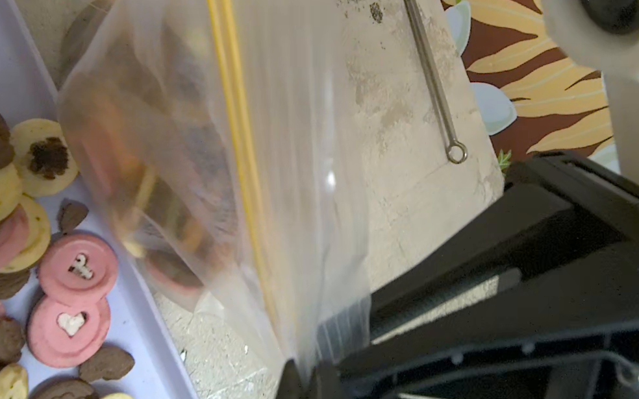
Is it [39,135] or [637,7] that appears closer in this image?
[637,7]

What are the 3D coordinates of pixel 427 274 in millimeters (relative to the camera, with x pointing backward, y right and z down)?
(-121, 28, 18)

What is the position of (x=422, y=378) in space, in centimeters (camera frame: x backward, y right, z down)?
(-10.8, 2.4, 3.8)

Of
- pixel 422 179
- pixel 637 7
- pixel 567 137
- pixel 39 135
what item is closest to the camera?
pixel 637 7

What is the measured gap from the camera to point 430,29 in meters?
0.451

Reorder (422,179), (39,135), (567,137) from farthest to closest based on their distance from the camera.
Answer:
(567,137)
(422,179)
(39,135)

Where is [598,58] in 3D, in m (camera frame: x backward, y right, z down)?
(-0.096, 0.062, -0.030)

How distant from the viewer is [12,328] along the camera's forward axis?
0.165 m

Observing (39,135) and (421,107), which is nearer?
(39,135)

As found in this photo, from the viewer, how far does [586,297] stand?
0.330 ft

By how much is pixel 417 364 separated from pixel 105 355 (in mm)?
148

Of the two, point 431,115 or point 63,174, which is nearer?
point 63,174

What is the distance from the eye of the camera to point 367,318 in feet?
0.383

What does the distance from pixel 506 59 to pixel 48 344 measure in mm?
534

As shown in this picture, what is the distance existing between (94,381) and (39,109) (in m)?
0.112

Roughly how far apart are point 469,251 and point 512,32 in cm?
48.0

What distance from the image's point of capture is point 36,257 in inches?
6.68

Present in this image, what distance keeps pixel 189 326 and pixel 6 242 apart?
10.0 centimetres

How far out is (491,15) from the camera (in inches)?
20.43

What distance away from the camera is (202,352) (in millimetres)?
234

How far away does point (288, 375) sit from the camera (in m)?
0.092

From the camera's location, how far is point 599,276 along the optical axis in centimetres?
10.4

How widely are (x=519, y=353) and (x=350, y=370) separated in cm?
3.8
